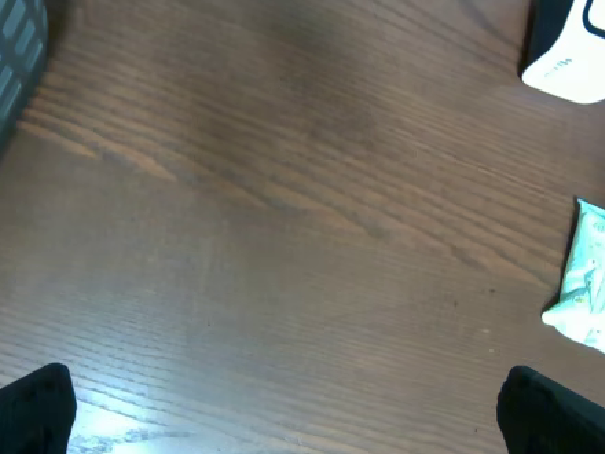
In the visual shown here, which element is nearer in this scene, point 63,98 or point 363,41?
point 63,98

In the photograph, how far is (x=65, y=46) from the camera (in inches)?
13.14

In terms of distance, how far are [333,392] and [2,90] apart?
0.32 meters

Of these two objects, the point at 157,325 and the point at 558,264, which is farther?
the point at 558,264

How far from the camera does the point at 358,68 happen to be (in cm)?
39.7

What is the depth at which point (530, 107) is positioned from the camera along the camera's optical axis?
0.44 metres

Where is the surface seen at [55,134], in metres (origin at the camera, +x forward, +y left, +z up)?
(0.326, 0.186, 0.070)

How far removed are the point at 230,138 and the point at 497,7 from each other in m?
0.30

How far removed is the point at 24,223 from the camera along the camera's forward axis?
12.42 inches

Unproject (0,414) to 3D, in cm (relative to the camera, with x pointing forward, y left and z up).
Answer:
(7.3, 5.2, -3.2)

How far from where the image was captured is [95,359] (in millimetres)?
320

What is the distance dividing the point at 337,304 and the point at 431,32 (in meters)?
0.27

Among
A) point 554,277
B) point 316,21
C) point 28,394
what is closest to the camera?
point 28,394

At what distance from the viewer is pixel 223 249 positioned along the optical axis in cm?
35.2

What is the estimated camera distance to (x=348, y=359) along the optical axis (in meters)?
0.37

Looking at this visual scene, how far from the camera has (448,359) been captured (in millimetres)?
395

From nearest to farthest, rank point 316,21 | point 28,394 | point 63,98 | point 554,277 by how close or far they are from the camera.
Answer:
point 28,394, point 63,98, point 316,21, point 554,277

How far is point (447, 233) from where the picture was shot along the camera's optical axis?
1.331 ft

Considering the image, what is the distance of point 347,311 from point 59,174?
0.25 metres

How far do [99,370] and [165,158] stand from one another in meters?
0.17

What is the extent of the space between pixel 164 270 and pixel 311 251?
119 millimetres

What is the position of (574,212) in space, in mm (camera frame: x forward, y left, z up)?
(445, -265, 14)

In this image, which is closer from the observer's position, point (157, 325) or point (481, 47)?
point (157, 325)
